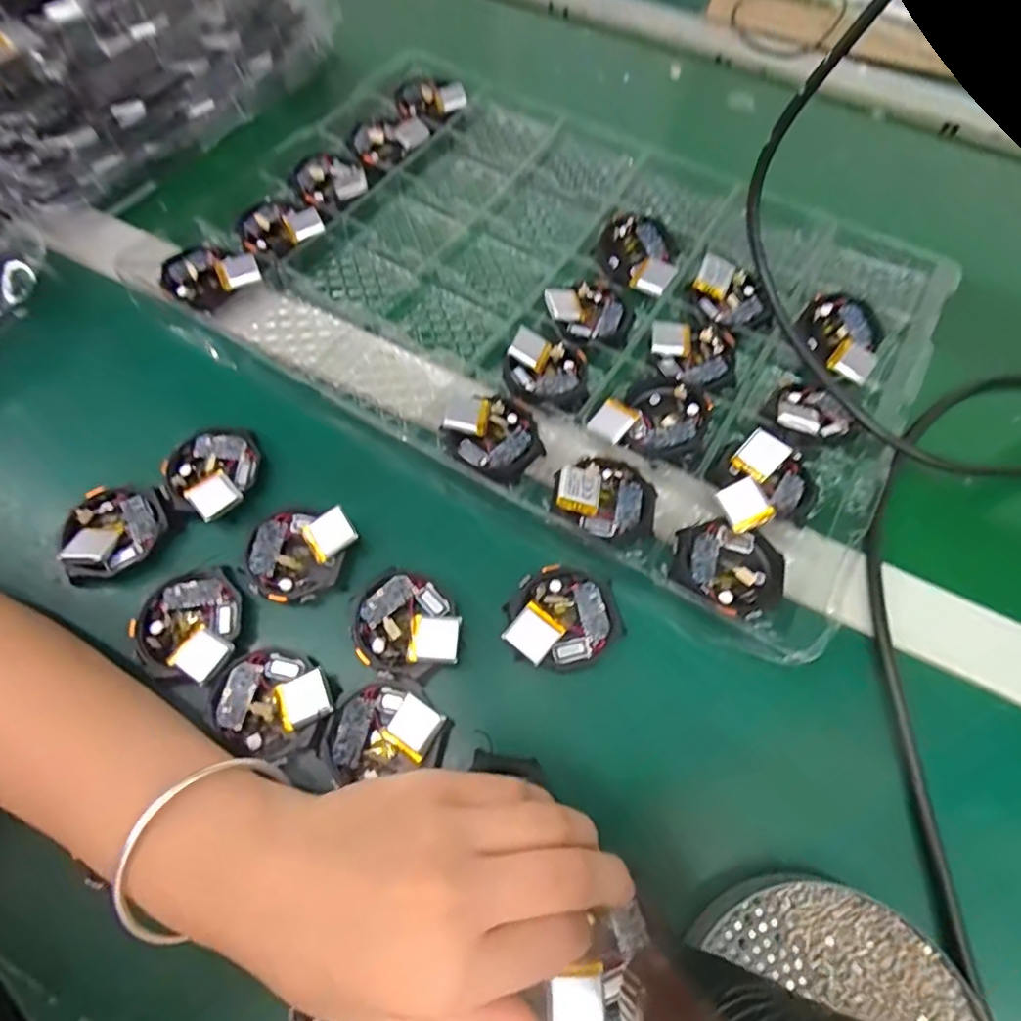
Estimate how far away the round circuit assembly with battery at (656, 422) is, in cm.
31.2
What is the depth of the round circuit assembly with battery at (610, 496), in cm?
28.9
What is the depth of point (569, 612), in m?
0.264
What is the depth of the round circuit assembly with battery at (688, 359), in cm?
33.6
